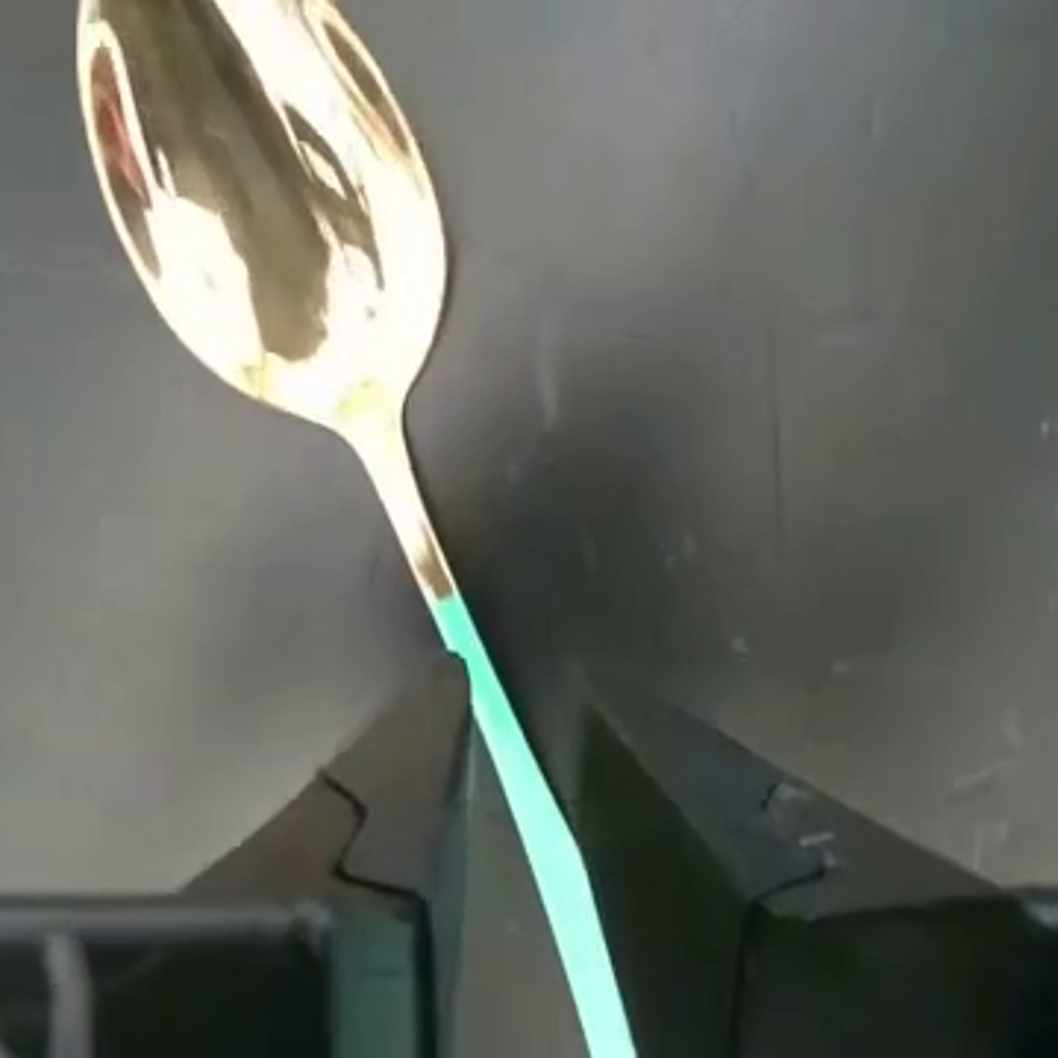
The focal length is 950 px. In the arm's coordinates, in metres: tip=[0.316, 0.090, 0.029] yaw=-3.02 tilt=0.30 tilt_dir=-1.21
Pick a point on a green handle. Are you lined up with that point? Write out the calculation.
Green handle: pixel (524, 809)
Spot straight below the gripper: (521, 649)
Offset right in the picture ≈ 0.001 m
Offset up in the picture ≈ -0.025 m
Picture right, in the arm's axes = (cos(yaw), sin(yaw)) = (cos(-3.02), sin(-3.02)) = (-0.993, -0.121)
Picture up, in the arm's axes = (-sin(yaw), cos(yaw)) = (0.121, -0.993)
Move = offset right × picture right + offset up × picture up = 0.001 × (-0.993, -0.121) + (-0.025) × (0.121, -0.993) = (-0.004, 0.025) m
Goal = tip + move = (0.316, 0.090) + (-0.004, 0.025) = (0.312, 0.115) m
Distance to move = √((-0.004)² + 0.025²) = 0.025 m
Lined up (within 0.02 m)? 0.025 ≥ 0.02, so no
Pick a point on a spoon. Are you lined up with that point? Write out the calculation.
Spoon: pixel (260, 192)
Spot straight below the gripper: (521, 649)
Offset right in the picture ≈ -0.039 m
Offset up in the picture ≈ 0.068 m
Picture right, in the arm's axes = (cos(yaw), sin(yaw)) = (cos(-3.02), sin(-3.02)) = (-0.993, -0.121)
Picture up, in the arm's axes = (-sin(yaw), cos(yaw)) = (0.121, -0.993)
Move = offset right × picture right + offset up × picture up = -0.039 × (-0.993, -0.121) + 0.068 × (0.121, -0.993) = (0.047, -0.063) m
Goal = tip + move = (0.316, 0.090) + (0.047, -0.063) = (0.363, 0.027) m
Distance to move = √(0.047² + (-0.063)²) = 0.079 m
Lined up (within 0.02 m)? 0.079 ≥ 0.02, so no
